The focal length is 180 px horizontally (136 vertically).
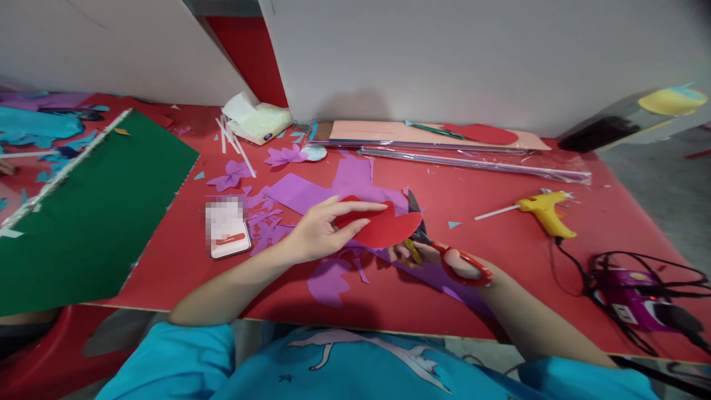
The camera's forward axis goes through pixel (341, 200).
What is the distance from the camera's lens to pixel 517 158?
0.405 metres

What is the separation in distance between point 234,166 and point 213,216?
164mm

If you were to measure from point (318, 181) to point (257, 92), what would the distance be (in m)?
0.373

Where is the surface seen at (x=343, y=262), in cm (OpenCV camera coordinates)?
(0.4, 14.7, 31.4)

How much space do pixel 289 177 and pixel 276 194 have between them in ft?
0.207

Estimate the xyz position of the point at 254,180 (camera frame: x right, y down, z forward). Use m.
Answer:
(-0.199, -0.060, 0.403)

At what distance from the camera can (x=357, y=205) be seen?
0.585 ft

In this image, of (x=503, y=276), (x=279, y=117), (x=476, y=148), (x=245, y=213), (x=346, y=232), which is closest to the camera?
(x=346, y=232)

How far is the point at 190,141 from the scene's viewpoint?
0.475m

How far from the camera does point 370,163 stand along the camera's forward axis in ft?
1.396

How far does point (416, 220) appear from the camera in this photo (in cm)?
18.0

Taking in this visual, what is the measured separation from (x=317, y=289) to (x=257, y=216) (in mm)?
211

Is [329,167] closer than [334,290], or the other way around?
[334,290]

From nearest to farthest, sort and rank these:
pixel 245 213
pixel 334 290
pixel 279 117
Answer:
pixel 334 290, pixel 245 213, pixel 279 117

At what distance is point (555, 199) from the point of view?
35.9 centimetres

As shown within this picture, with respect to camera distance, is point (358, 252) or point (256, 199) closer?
point (358, 252)

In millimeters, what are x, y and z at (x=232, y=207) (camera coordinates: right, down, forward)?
(-222, 21, 359)

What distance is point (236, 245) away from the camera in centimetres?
32.2

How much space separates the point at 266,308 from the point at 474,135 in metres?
0.623

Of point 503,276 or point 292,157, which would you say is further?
point 292,157

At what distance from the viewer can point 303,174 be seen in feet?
1.352

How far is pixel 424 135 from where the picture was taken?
415 mm

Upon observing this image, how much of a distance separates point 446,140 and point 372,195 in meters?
0.351
